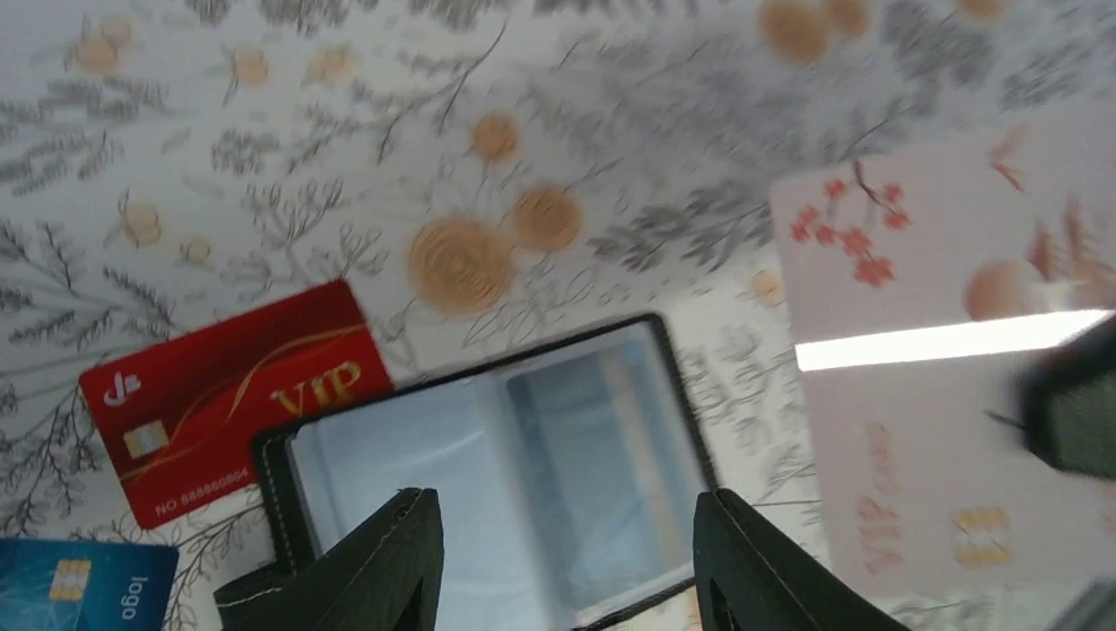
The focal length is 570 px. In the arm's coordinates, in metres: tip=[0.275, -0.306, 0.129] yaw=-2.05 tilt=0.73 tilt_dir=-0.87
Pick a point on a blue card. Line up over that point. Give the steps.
Blue card: pixel (79, 585)
Where the gripper would land: (472, 482)
Error right in the image ≈ -0.113 m
Error up in the image ≈ -0.027 m
Image right, in the arm's axes = (cos(yaw), sin(yaw)) = (cos(-2.05), sin(-2.05)) = (-0.461, -0.887)
Image up, in the arm's axes = (-sin(yaw), cos(yaw)) = (0.887, -0.461)
Move = error right × image right + error up × image up = -0.113 × (-0.461, -0.887) + (-0.027) × (0.887, -0.461) = (0.028, 0.113) m
Goal = tip + move = (0.275, -0.306) + (0.028, 0.113) = (0.303, -0.193) m
Distance to move = √(0.028² + 0.113²) = 0.116 m
Lined up before the move (within 0.02 m)? 0.116 ≥ 0.02, so no
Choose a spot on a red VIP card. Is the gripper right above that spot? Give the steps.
Red VIP card: pixel (284, 362)
Where the gripper would land: (472, 482)
Error right in the image ≈ -0.064 m
Error up in the image ≈ 0.040 m
Image right, in the arm's axes = (cos(yaw), sin(yaw)) = (cos(-2.05), sin(-2.05)) = (-0.461, -0.887)
Image up, in the arm's axes = (-sin(yaw), cos(yaw)) = (0.887, -0.461)
Move = error right × image right + error up × image up = -0.064 × (-0.461, -0.887) + 0.040 × (0.887, -0.461) = (0.065, 0.038) m
Goal = tip + move = (0.275, -0.306) + (0.065, 0.038) = (0.340, -0.268) m
Distance to move = √(0.065² + 0.038²) = 0.075 m
Lined up (within 0.02 m)? 0.075 ≥ 0.02, so no
